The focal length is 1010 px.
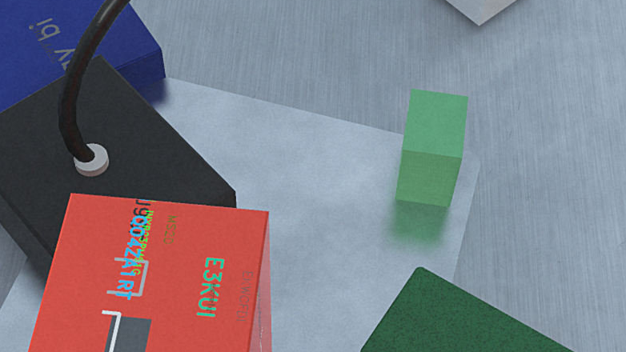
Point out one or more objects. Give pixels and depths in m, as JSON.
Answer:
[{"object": "sponge", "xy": [457, 338], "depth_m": 0.509}, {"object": "block", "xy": [431, 147], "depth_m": 0.549}]

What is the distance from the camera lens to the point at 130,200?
0.344m

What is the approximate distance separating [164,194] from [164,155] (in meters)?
0.024

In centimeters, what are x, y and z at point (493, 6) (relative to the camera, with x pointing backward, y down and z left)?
(-66.0, -11.1, -11.8)

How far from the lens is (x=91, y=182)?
51.3 cm

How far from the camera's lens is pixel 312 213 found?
58.2cm

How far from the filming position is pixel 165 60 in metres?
0.645

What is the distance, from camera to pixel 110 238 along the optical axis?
33.5cm

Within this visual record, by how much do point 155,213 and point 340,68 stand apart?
0.322 m

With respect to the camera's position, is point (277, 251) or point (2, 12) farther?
point (2, 12)

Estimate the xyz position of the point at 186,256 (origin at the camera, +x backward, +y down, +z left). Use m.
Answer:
(-0.332, 0.027, 0.042)

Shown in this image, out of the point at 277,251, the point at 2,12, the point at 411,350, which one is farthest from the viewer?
the point at 2,12

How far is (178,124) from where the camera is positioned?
61.6 centimetres

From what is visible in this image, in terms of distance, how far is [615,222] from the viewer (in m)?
0.585

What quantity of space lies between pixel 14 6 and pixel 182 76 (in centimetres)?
11.3

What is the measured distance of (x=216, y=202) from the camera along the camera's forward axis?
51.0 centimetres

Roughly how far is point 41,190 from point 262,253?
0.213m
